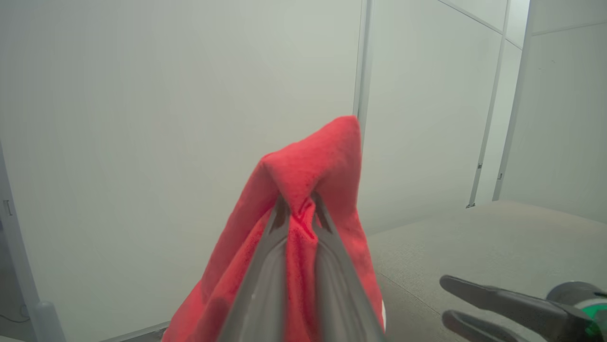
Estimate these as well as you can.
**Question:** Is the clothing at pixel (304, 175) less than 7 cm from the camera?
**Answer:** No

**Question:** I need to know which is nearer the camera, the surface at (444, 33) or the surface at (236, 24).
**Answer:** surface at (236, 24)

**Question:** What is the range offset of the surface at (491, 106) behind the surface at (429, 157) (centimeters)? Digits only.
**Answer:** 19.2

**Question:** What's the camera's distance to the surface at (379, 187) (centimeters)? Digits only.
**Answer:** 105.8

